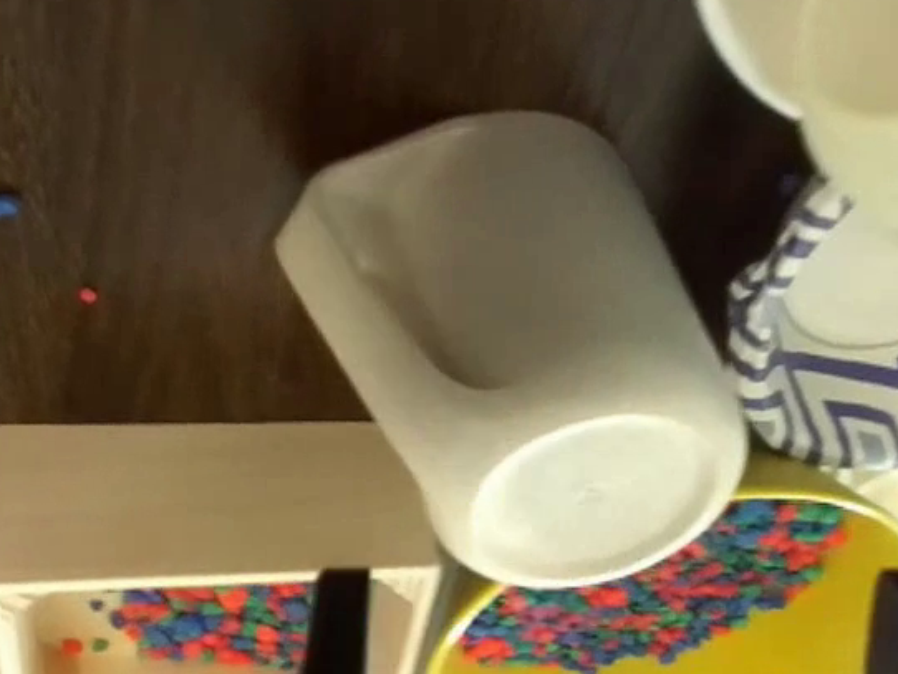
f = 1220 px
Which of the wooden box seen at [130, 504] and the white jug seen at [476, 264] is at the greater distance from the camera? That would be the wooden box.
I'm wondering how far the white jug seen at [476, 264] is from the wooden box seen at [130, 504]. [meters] It comes to 0.143 meters.
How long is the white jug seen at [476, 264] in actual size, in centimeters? Around 12.7 centimeters long.
